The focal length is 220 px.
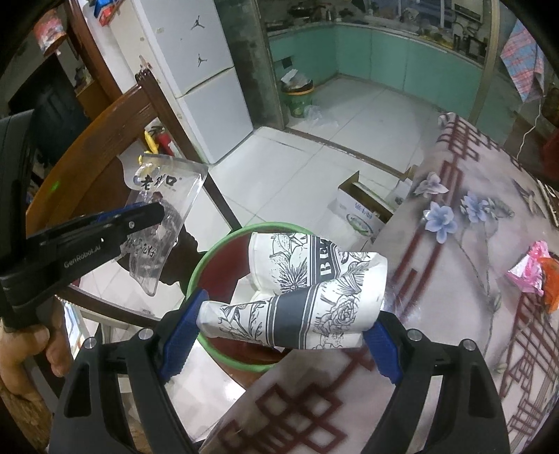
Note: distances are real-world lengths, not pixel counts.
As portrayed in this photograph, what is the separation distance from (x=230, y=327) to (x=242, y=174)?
140.9cm

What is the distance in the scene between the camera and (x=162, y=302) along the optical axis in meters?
1.060

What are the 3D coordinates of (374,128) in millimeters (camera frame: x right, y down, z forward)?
(745, -848, 1436)

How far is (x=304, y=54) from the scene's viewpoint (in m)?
1.466

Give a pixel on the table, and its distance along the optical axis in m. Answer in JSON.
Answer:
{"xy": [454, 265], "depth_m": 0.205}

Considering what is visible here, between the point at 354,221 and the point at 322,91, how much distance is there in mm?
1650

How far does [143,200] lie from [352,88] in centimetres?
244.6

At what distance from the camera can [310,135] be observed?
1.482 metres

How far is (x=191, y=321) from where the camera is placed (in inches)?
3.45

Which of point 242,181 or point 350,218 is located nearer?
point 350,218

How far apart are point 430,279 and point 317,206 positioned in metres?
0.993

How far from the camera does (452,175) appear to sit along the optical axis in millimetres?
266

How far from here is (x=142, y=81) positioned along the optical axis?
242 millimetres

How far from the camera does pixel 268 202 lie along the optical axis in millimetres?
1246

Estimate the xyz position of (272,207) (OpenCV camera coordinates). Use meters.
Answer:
(-0.042, -0.158, 1.223)

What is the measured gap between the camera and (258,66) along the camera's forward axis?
3.794ft

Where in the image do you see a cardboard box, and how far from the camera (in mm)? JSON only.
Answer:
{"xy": [363, 209], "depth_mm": 920}

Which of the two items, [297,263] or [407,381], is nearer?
[407,381]

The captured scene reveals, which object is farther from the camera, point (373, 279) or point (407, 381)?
point (373, 279)
